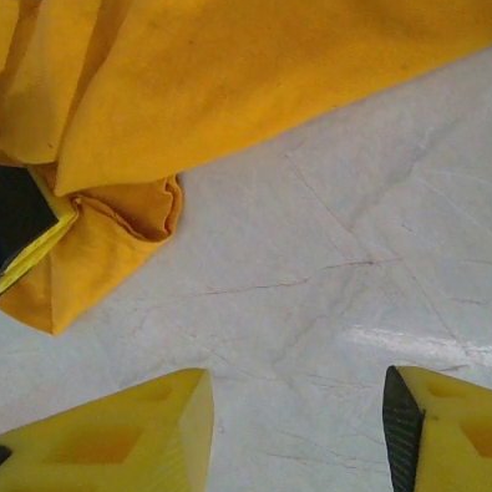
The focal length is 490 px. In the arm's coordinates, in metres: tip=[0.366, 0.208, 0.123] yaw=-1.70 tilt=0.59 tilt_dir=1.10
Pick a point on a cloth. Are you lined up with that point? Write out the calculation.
Cloth: at (212, 26)
Where the gripper would land: (452, 234)
Error right in the image ≈ -0.091 m
Error up in the image ≈ 0.076 m
Image right, in the arm's axes = (cos(yaw), sin(yaw)) = (cos(-1.70), sin(-1.70)) = (-0.129, -0.992)
Image up, in the arm's axes = (-sin(yaw), cos(yaw)) = (0.992, -0.129)
Move = error right * image right + error up * image up = -0.091 * (-0.129, -0.992) + 0.076 * (0.992, -0.129) = (0.087, 0.080) m
Goal = tip + move = (0.366, 0.208) + (0.087, 0.080) = (0.453, 0.288) m
Length of the move = sqrt(0.087^2 + 0.080^2) = 0.118 m
Lined up (within 0.02 m)? 0.118 >= 0.02, so no
